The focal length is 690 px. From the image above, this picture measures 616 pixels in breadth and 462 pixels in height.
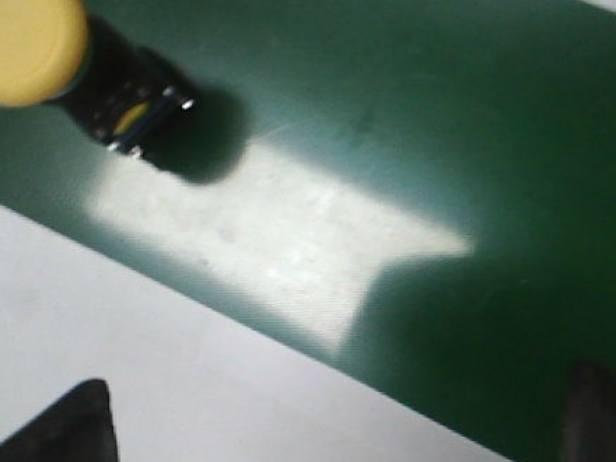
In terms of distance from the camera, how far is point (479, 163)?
22.4 centimetres

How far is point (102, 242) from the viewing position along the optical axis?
0.808 ft

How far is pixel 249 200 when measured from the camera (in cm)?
23.8

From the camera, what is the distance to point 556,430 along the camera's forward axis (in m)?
0.215

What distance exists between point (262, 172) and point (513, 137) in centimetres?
8.4

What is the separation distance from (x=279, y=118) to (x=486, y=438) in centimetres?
12.6

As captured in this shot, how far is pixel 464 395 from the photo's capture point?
0.221 meters

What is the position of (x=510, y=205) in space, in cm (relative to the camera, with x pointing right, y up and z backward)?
(6.6, 0.8, -22.2)

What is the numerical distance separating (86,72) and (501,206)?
0.431ft

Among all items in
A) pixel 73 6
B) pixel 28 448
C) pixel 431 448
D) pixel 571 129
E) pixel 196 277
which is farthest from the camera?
pixel 431 448

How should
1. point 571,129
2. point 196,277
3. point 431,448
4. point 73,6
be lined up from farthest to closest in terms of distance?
point 431,448 > point 196,277 > point 571,129 > point 73,6

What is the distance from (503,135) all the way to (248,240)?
0.092 meters

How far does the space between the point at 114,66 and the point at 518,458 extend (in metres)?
0.171

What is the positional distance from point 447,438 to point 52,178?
18.6 cm

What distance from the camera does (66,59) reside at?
171 mm

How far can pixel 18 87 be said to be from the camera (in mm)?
171

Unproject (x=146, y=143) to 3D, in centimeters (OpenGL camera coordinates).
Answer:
(-5.4, 2.9, -23.4)

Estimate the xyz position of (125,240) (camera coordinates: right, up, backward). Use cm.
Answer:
(-6.4, -0.3, -24.5)

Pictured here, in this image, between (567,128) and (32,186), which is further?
(32,186)

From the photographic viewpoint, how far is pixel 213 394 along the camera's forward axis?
1.009 ft

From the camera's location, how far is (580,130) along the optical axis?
8.61 inches

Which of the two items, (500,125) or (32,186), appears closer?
(500,125)
